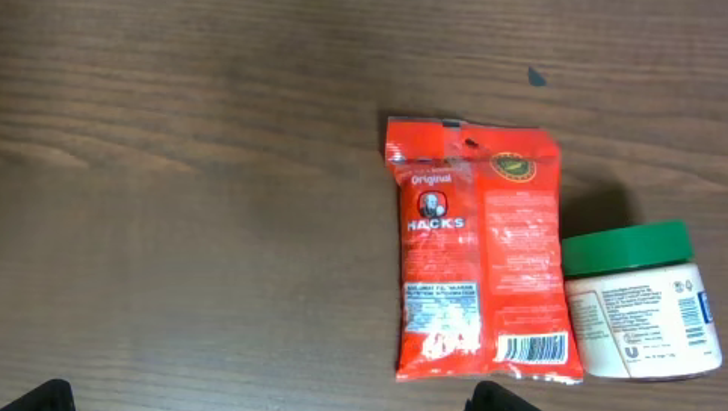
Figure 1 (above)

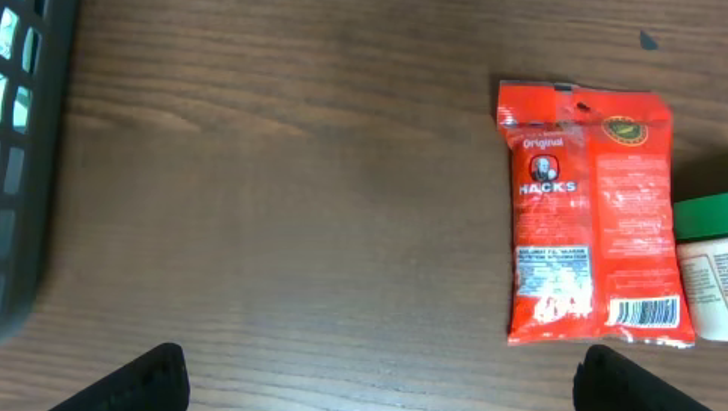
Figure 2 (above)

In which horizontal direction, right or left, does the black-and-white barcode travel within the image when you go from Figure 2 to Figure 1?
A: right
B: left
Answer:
B
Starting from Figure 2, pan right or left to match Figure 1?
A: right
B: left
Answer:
A
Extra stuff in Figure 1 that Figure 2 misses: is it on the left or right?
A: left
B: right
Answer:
B
